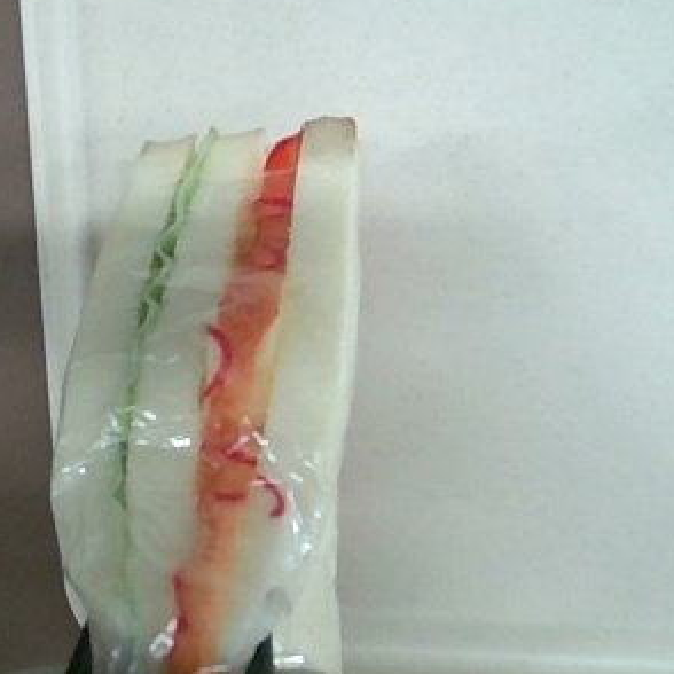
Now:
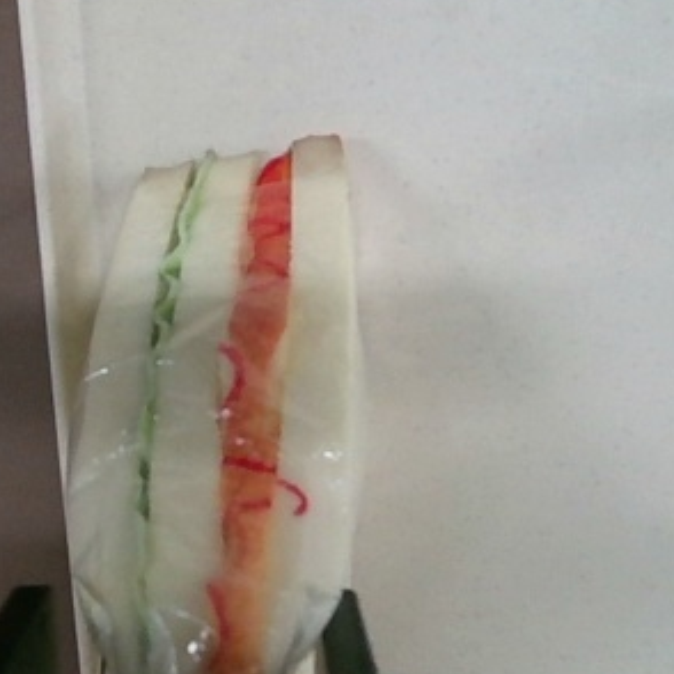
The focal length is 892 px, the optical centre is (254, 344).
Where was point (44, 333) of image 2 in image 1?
[27, 126]
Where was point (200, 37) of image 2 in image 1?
out of view
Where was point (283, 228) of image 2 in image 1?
moved
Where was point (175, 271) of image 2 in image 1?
moved
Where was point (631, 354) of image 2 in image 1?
[572, 155]
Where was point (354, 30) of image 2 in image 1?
out of view
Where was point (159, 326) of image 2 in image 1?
moved
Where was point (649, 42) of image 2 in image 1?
out of view
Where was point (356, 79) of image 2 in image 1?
out of view
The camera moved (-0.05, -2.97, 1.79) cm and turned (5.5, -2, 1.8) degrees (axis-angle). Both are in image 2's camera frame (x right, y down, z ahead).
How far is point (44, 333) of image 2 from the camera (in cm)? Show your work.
Same point in image 1: (27, 126)
Lens distortion: small
Without the rotation = (27, 126) rotated by (-5.5, 2, -1.8) degrees = (58, 223)
Disparity in y = 223 - 333 = -110 px
Pixels from centre = 223 - 344 = -121 px
Depth = (focal length * move down - pixels from centre * move ahead) / disparity = (892 * (-2.97) - (-121) * 1.79) / (-110) = (-2649.24 - (-216.59)) / (-110) = -2432.65 / (-110) = 22.1 cm
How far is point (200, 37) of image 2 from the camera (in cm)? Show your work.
Same point in image 1: out of view, so can't triangulate
Estimated depth: about 20.1 cm
